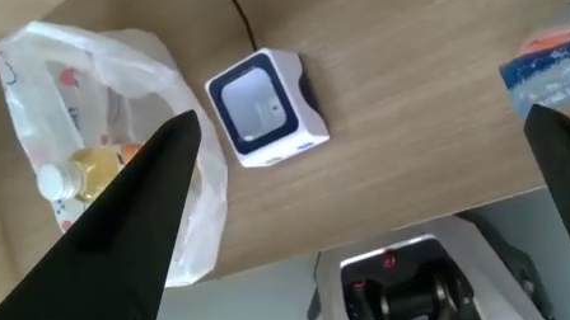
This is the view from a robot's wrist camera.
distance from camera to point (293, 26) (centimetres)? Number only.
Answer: 47.3
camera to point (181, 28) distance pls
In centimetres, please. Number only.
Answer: 54.9
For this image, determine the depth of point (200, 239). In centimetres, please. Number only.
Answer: 54.5
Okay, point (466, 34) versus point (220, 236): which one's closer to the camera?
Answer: point (466, 34)
